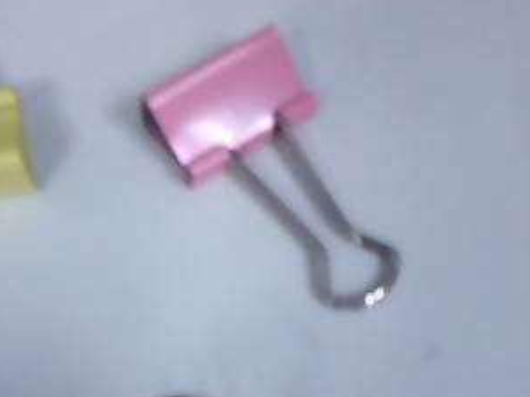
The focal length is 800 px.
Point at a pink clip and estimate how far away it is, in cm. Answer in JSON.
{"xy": [222, 108], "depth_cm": 12.5}
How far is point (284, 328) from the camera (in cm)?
11.7
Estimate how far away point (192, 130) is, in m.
0.123
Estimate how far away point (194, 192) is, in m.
0.124
